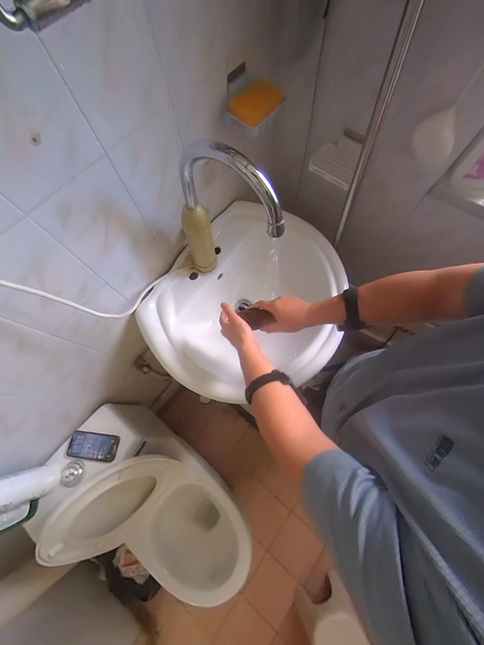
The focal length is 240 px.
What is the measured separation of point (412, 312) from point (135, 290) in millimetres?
593

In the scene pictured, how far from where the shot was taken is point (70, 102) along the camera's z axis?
1.011ft

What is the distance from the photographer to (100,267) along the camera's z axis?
49.0cm

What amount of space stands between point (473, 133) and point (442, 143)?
1.83 inches

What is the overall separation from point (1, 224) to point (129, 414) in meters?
0.711

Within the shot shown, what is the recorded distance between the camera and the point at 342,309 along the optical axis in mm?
443

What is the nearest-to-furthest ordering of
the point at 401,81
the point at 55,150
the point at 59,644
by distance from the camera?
the point at 55,150 < the point at 401,81 < the point at 59,644

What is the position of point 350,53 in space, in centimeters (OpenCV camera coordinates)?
(19.7, -48.7, 43.4)

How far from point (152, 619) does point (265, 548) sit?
540mm

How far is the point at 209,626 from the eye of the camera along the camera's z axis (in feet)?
3.391

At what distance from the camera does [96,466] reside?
70.4 centimetres

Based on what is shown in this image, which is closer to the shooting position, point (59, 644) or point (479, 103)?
point (479, 103)

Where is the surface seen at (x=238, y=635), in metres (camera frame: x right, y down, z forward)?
(-0.014, 1.326, 1.014)

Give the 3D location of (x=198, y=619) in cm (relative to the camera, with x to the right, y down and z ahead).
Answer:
(-18.7, 128.9, 103.8)

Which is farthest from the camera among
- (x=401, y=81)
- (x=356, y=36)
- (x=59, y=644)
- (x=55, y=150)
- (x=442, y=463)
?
(x=59, y=644)

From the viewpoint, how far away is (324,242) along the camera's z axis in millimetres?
715

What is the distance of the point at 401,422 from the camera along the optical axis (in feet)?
0.848

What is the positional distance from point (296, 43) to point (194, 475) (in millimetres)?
1236

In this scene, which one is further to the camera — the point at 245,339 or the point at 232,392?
the point at 232,392

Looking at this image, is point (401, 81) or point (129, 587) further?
point (129, 587)

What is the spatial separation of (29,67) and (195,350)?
547 mm

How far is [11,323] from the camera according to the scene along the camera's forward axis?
0.411 metres

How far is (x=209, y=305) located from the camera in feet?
2.380
